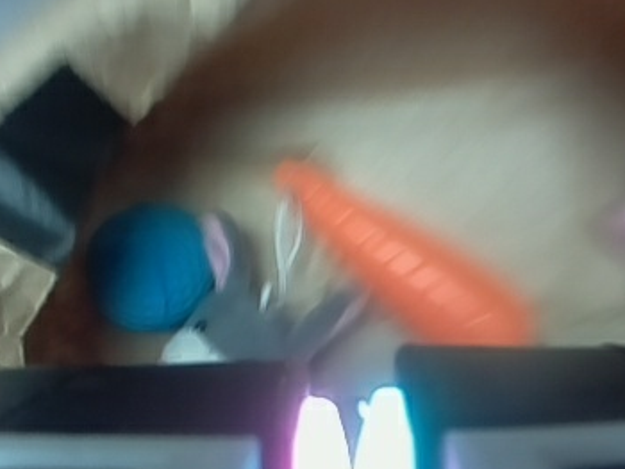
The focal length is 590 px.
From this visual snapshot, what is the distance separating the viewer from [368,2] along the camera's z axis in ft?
0.610

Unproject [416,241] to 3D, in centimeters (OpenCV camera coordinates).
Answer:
(3.3, 0.2, 18.7)

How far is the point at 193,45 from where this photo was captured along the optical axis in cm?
12.5

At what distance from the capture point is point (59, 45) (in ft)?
0.378

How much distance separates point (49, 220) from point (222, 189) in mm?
95

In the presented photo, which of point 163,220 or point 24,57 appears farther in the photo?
point 163,220

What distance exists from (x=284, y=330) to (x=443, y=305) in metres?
0.055

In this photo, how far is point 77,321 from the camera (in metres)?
0.213

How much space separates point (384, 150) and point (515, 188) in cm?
4.6

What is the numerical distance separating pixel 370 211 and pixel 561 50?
0.083 meters

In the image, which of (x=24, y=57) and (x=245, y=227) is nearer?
(x=24, y=57)

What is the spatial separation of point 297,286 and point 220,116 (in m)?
0.066

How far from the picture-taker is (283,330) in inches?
8.05

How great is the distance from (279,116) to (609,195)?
0.377ft

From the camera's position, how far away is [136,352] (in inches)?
8.30

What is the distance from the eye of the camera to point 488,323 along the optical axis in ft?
0.590

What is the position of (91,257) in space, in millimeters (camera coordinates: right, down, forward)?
(-76, 8, 205)

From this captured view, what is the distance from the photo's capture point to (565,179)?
0.630 ft

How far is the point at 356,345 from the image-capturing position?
0.667 feet

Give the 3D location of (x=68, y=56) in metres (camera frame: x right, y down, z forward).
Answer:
(-0.049, -0.036, 0.116)

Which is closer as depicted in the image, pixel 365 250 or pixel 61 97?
pixel 61 97
